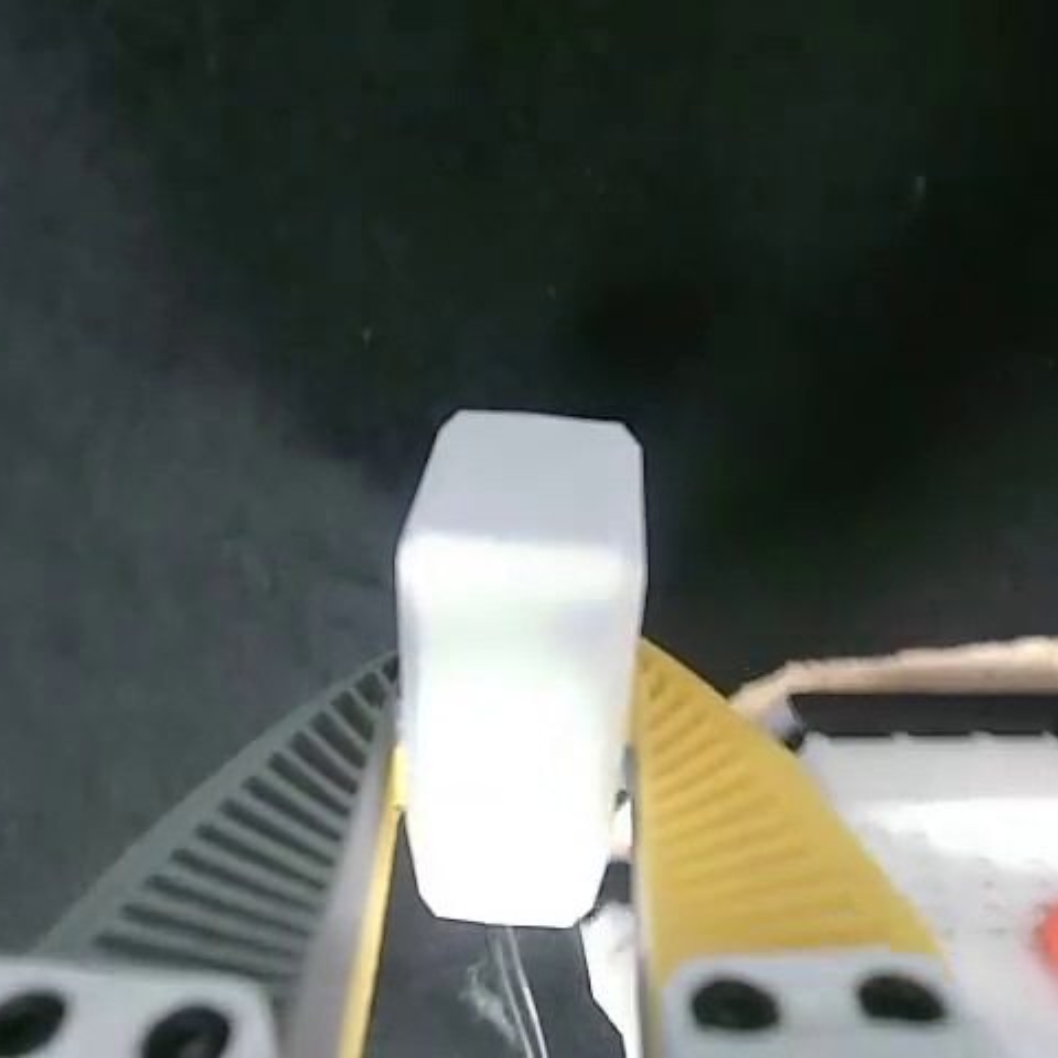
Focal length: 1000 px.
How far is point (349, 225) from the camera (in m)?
0.113
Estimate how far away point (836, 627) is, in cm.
15.9
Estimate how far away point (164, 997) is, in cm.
7.1
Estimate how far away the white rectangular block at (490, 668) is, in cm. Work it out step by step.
Actual size ~ 2.4 cm
Endpoints: (402, 668), (631, 668)
Apparent size = 631 - 402 = 229 px
Depth = focal length * actual size / apparent size = 1000 * 2.4 / 229 = 10.5 cm
